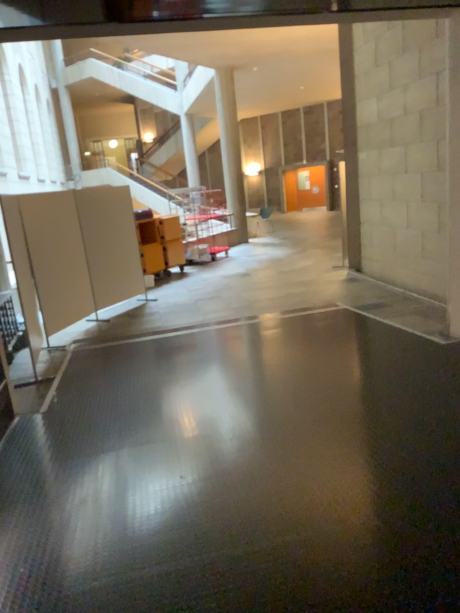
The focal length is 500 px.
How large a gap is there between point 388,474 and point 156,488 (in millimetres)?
1221

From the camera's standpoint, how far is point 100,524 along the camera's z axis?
244 cm

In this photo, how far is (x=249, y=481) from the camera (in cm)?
265

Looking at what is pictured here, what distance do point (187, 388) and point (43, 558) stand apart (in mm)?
2057

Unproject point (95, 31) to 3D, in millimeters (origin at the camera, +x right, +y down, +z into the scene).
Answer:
(-984, -1993, 3656)

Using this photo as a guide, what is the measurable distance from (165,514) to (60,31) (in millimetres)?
3366

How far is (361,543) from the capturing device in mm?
2072

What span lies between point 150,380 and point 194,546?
93.8 inches

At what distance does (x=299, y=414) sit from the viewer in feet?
11.2

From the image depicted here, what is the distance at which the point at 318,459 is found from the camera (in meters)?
2.79

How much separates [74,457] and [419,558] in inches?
83.0

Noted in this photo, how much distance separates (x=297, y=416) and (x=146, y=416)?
1.12 meters

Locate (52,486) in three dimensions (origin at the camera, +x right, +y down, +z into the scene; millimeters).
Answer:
(-1012, 1030, 2850)

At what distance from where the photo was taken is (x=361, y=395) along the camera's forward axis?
3605 mm

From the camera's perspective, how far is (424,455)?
2688mm

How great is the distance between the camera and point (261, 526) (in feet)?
7.40

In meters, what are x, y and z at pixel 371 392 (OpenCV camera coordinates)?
(1.01, 0.63, 3.60)

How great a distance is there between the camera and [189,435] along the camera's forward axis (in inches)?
130
